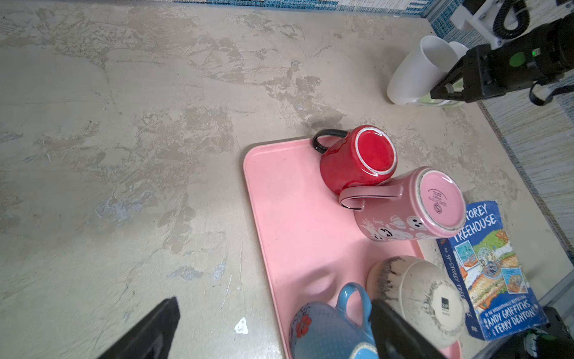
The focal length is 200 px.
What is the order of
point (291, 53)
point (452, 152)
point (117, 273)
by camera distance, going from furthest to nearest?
point (452, 152), point (291, 53), point (117, 273)

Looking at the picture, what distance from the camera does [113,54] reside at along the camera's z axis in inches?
12.07

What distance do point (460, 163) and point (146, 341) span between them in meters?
0.62

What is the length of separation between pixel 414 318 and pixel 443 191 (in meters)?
0.15

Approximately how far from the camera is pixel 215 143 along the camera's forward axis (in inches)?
12.55

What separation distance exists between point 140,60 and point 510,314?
72.6 centimetres

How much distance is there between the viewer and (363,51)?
19.97 inches

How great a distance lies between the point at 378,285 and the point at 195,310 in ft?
0.80

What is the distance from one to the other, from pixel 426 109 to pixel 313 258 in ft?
1.48

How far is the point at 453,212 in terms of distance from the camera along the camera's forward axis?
27.1 cm

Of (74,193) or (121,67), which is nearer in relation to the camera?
(74,193)

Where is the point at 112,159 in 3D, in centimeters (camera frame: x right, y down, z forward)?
(-24.1, -2.5, 26.5)

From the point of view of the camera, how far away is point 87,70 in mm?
286

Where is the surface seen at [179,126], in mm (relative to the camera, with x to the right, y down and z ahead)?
(-169, -78, 308)

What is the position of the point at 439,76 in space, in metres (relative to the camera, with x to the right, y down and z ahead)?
(0.270, -0.171, 0.378)

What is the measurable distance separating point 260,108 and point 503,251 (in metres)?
0.51

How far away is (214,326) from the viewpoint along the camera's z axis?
0.25 metres

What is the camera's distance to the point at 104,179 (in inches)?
10.07

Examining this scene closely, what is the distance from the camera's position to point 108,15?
32.2 centimetres

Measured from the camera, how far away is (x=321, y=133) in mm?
331

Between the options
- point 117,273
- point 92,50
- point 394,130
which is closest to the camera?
point 117,273

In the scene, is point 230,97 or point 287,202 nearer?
point 287,202

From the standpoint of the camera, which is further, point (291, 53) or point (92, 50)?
point (291, 53)
